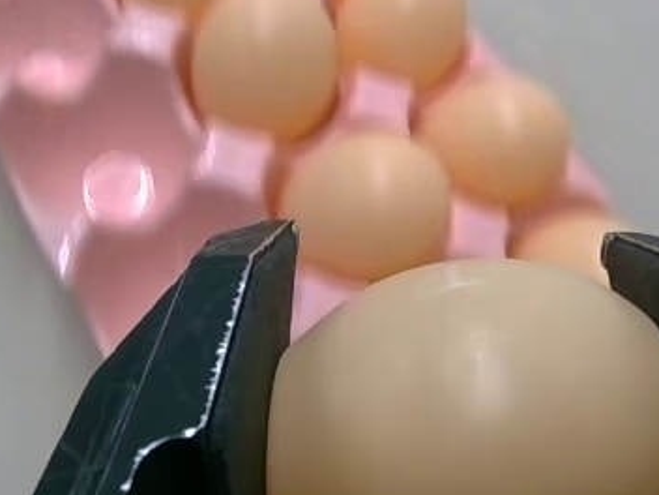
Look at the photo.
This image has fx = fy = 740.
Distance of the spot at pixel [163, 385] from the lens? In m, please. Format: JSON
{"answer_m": 0.065}

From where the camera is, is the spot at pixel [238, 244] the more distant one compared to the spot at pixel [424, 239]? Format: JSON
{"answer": false}

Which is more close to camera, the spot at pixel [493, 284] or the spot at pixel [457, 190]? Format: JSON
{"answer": "spot at pixel [493, 284]"}

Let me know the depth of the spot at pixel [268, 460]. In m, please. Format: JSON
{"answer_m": 0.076}

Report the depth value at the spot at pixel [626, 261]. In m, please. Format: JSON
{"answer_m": 0.090}

